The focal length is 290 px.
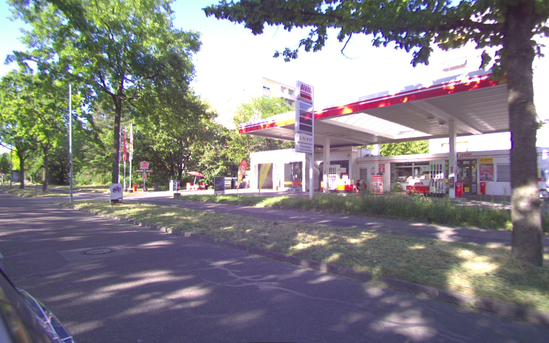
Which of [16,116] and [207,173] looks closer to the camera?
[16,116]

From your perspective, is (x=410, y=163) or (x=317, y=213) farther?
(x=410, y=163)

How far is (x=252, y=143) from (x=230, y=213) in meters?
31.1

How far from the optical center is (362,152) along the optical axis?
28778 mm

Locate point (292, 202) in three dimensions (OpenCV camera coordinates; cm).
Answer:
(109, 156, 1424)

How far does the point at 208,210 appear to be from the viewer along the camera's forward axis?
11.9 metres

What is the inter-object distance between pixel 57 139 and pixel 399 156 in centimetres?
3171

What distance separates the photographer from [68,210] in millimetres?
13805

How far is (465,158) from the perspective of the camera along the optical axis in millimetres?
21579

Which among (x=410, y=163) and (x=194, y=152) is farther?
(x=194, y=152)

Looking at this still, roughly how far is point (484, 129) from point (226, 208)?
20.0 m

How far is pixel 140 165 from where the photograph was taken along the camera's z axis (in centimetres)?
3308

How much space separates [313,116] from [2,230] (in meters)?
12.7

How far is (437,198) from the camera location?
10.1 meters

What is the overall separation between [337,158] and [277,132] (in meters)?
8.40

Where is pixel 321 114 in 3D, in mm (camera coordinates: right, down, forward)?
(2890, -3070, 16127)

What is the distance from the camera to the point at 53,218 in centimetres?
1094

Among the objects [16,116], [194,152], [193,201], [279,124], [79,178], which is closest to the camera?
[193,201]

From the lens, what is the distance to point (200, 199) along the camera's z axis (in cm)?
1923

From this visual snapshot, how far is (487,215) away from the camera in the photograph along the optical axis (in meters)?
8.95

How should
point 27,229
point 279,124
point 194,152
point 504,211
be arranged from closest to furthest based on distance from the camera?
point 27,229, point 504,211, point 279,124, point 194,152

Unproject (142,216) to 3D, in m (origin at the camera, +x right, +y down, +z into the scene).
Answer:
(-4.87, 1.72, 10.88)

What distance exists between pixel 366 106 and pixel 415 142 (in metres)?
20.0
